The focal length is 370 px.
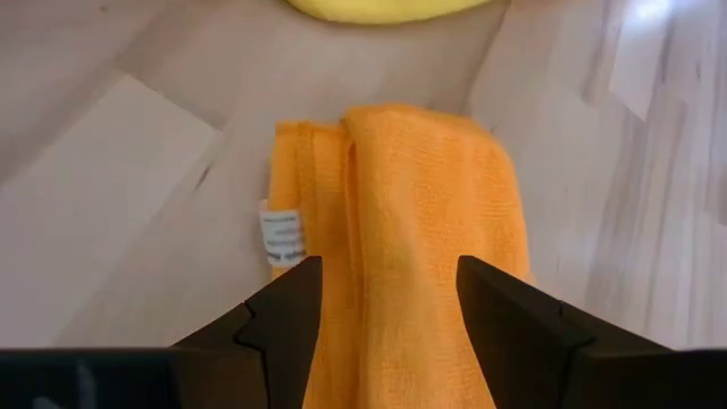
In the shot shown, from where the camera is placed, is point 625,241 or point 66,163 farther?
point 625,241

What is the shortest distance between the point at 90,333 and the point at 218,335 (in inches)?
3.35

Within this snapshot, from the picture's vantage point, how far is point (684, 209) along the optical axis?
26.0 centimetres

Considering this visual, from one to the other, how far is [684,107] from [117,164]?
0.389m

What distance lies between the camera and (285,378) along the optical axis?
0.233 ft

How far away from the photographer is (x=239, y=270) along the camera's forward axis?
5.38 inches

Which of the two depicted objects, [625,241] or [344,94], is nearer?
[344,94]

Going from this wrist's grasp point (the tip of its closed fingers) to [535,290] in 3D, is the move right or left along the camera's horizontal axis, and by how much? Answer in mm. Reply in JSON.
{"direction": "right", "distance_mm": 28}

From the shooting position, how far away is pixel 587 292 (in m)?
0.203

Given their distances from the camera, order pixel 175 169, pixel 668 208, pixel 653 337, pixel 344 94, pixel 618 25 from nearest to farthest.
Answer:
pixel 175 169 → pixel 344 94 → pixel 653 337 → pixel 668 208 → pixel 618 25

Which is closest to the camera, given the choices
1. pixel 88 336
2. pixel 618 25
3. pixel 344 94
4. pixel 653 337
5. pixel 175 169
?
pixel 88 336

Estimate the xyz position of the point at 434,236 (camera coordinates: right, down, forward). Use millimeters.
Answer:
(26, 11, 134)

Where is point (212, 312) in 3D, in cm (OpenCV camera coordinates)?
(-5.3, 3.8, 13.0)

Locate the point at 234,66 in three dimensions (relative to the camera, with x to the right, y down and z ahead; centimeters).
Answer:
(-5.4, -5.9, 15.5)

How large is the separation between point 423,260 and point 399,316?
0.068 feet

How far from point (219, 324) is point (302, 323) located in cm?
2.1

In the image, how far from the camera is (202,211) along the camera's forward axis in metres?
0.137

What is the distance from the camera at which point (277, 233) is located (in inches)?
5.11

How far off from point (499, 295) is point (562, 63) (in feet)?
0.743

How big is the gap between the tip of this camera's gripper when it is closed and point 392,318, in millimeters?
20

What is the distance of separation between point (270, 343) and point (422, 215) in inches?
3.23

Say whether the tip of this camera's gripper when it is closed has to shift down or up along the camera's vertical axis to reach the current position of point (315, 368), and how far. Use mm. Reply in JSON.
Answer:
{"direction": "down", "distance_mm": 36}

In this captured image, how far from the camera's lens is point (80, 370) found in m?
0.035

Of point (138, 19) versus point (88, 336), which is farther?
point (138, 19)

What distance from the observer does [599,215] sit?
22.2 centimetres

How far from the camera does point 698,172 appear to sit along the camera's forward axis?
27.8cm

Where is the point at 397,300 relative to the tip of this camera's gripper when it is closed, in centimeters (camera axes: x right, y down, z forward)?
(0.1, 1.2, 1.1)
